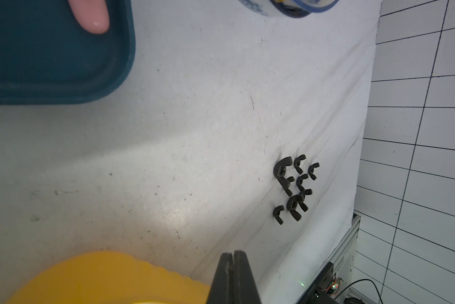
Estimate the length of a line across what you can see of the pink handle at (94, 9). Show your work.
Actual size ≈ 1.5 cm
Edge pixels: (74, 15), (106, 6)
Apparent size = √((106 − 74)² + (15 − 6)²) = 33 px
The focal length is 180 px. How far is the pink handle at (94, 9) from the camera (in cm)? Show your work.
Depth = focal length × actual size ÷ apparent size = 180 × 1.5 ÷ 33 = 8.2 cm
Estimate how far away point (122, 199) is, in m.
0.129
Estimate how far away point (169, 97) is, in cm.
13.5
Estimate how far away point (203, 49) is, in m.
0.144
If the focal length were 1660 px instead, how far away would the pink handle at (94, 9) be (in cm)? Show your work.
Depth = focal length × actual size ÷ apparent size = 1660 × 1.5 ÷ 33 = 75.5 cm
